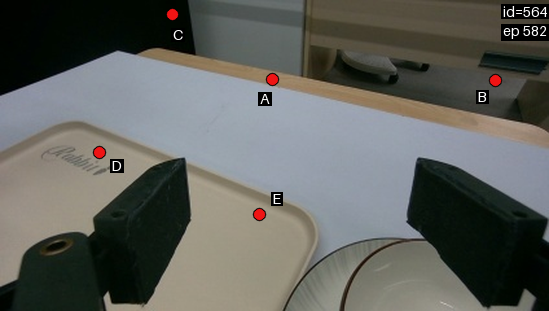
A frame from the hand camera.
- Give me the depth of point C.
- ~138.5 centimeters.
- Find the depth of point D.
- ~34.2 centimeters.
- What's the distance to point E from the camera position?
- ~26.6 centimeters.
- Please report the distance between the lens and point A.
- ~53.9 centimeters.
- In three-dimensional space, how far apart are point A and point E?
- ~33.8 centimeters.
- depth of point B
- ~173.4 centimeters.
